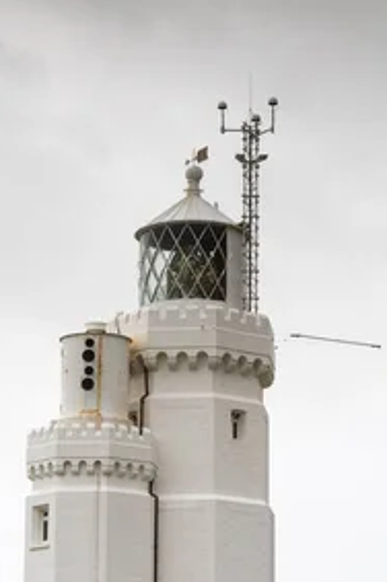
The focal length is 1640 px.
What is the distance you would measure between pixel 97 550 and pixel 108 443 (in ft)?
10.6

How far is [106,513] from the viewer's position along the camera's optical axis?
49247 mm

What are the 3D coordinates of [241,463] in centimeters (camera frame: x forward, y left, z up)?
(5199, -154, -551)

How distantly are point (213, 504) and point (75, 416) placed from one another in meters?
5.11

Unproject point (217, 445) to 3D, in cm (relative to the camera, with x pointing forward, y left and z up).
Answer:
(5150, -75, -487)

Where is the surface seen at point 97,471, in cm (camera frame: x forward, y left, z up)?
(4947, 291, -549)

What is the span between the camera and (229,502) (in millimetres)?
51188

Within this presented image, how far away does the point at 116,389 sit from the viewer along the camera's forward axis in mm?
51244

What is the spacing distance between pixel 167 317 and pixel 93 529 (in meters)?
7.44

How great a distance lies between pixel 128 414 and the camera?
5232cm

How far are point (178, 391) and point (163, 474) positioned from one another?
8.83 feet

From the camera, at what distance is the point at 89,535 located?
49.0 m

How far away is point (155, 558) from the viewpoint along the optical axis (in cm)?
5050

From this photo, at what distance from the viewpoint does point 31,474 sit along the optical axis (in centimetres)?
5039

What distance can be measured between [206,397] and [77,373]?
4.17m

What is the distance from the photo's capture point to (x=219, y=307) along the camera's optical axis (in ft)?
172

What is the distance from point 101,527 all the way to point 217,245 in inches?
425

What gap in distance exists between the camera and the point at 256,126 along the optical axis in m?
57.3
